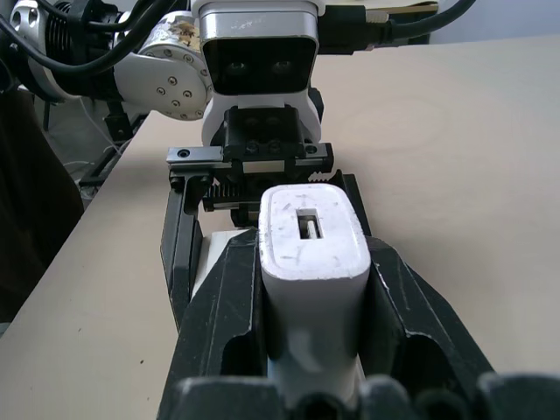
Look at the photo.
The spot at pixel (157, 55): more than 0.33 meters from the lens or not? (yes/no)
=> no
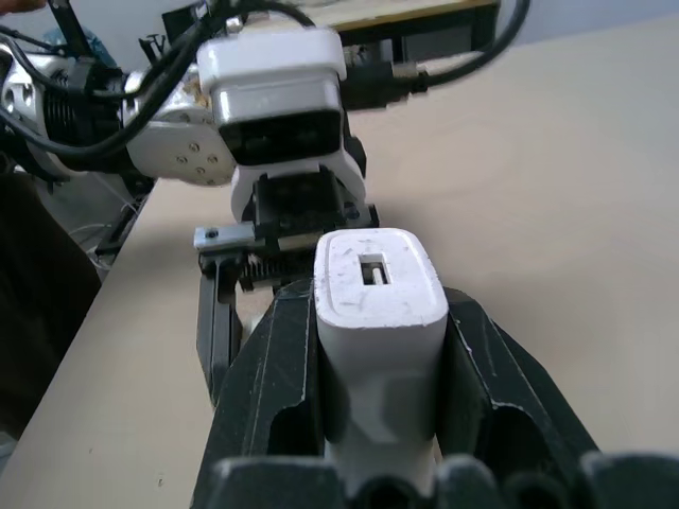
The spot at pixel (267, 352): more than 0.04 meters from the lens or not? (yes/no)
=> yes
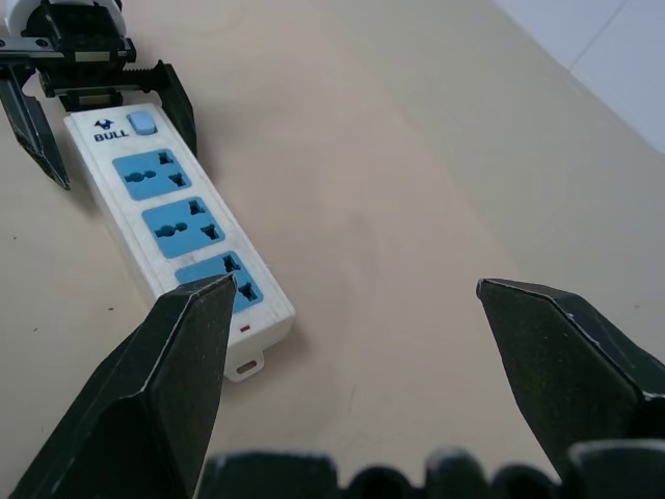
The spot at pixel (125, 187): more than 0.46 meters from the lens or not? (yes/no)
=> no
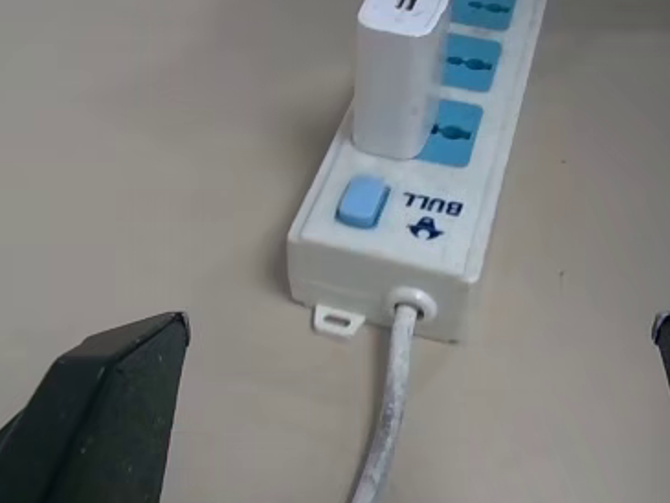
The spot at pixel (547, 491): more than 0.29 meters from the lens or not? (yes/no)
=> no
